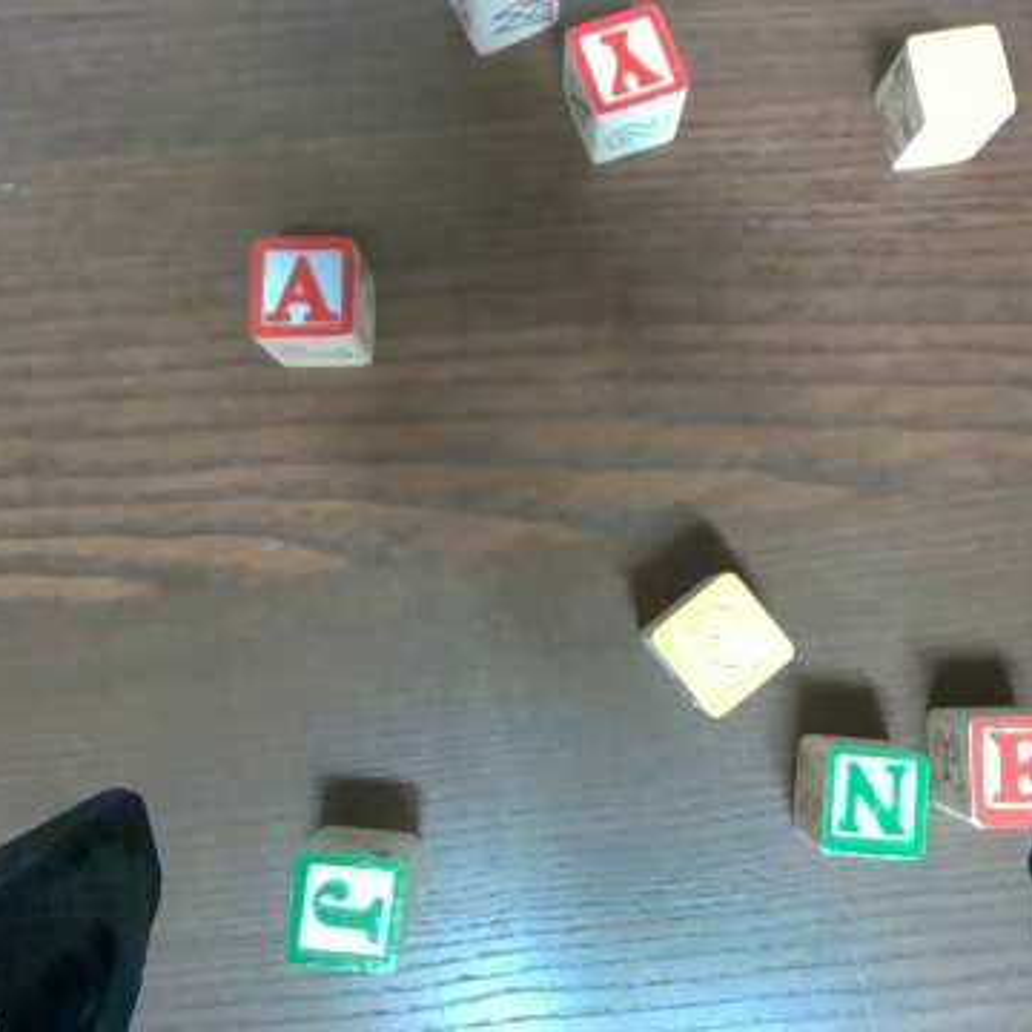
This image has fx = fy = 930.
Operator: If the green-lettered cube at (348, 907) tows the yellow-faced cube at (718, 643) behind it, which way is the pair heading in the image, right or left?
Robot: left
Operator: After mirroring the image horizontally, which of the two has the larger x coordinate, the yellow-faced cube at (718, 643) or the green-lettered cube at (348, 907)?
Robot: the green-lettered cube
